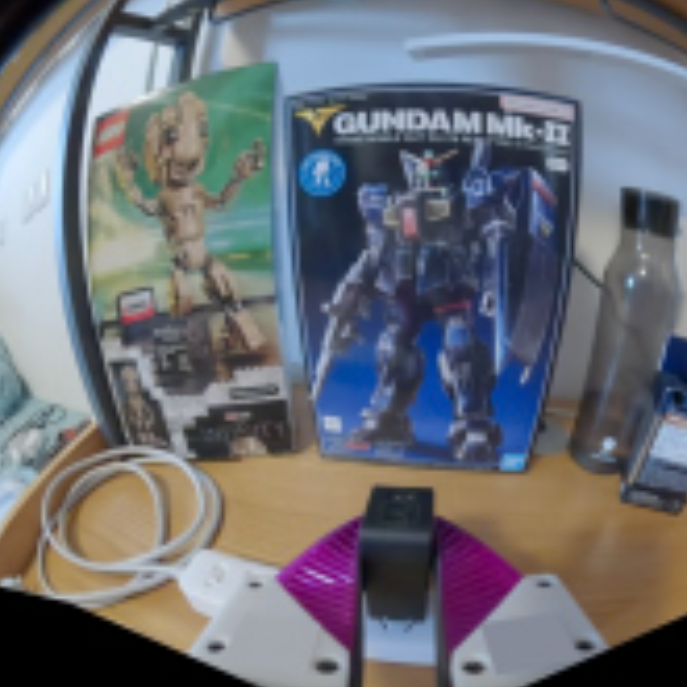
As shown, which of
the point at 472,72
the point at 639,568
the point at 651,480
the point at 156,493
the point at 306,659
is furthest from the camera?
the point at 472,72

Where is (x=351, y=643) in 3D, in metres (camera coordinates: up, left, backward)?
(-0.070, 0.001, -0.064)

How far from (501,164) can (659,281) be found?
6.01 inches

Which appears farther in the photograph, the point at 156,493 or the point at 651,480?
the point at 156,493

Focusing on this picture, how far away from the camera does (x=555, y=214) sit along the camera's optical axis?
0.191m

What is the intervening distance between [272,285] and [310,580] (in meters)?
0.235

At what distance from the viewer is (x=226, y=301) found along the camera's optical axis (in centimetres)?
29.2

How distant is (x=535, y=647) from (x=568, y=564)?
0.190 meters

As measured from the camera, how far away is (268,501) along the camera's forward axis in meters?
0.280

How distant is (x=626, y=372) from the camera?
0.224 metres

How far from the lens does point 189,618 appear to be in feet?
0.558

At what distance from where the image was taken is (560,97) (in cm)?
15.7

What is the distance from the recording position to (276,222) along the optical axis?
0.916 feet

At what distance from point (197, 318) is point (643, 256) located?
362 mm

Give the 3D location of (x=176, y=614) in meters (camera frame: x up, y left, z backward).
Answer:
(-0.174, 0.122, -0.172)

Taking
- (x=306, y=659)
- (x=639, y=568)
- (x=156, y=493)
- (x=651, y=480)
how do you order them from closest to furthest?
(x=306, y=659)
(x=639, y=568)
(x=651, y=480)
(x=156, y=493)

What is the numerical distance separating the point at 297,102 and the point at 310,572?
0.259 meters

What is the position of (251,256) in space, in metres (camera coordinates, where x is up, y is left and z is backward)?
(0.071, 0.075, -0.283)

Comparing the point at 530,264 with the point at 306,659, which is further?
the point at 530,264

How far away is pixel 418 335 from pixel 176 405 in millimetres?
230

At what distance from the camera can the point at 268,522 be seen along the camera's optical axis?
10.14 inches

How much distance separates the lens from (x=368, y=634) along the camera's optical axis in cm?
14.4
